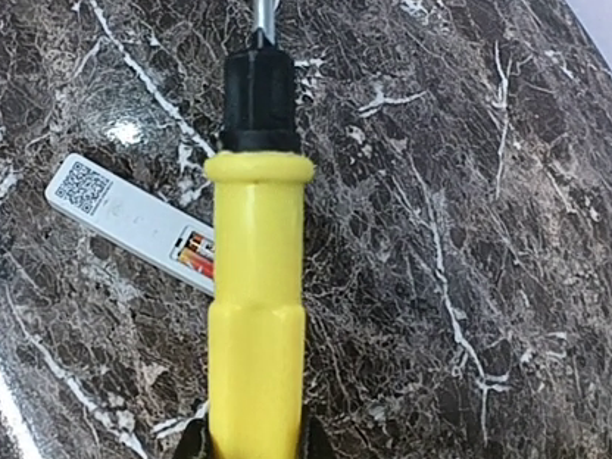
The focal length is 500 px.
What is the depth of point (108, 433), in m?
0.272
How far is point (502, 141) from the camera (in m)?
0.404
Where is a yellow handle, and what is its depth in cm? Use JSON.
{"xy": [258, 315], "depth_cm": 8.1}
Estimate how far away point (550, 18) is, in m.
0.484
